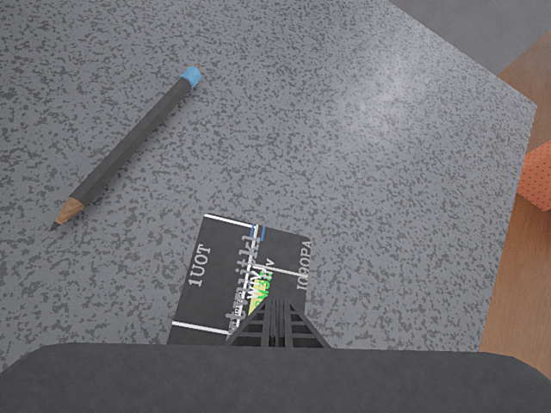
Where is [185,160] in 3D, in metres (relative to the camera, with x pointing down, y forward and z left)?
(-0.023, 0.150, 0.045)

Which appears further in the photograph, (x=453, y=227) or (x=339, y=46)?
(x=339, y=46)

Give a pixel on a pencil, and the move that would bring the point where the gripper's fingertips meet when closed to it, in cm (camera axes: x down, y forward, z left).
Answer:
(126,148), offset (-6.7, 1.7, 6.9)

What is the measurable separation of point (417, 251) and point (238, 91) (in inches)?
5.46

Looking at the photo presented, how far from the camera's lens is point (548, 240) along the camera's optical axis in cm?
119.9

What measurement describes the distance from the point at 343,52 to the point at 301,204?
13.7cm

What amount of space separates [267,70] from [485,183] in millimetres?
166

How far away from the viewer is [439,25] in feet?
1.540

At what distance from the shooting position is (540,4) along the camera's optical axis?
393 mm

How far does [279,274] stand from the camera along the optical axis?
0.137m

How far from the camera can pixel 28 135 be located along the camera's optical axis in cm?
13.4

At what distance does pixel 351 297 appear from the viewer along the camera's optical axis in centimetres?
14.2

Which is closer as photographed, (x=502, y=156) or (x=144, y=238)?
(x=144, y=238)

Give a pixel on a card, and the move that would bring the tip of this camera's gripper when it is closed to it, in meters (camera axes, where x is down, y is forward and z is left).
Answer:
[237, 278], offset (-0.008, 0.013, 0.018)

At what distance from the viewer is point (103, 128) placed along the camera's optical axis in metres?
0.146

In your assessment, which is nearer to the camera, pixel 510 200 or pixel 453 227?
pixel 453 227

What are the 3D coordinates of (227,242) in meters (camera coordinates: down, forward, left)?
(0.016, 0.137, 0.022)

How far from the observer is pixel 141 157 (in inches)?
5.69

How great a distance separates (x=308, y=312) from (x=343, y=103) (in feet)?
0.451
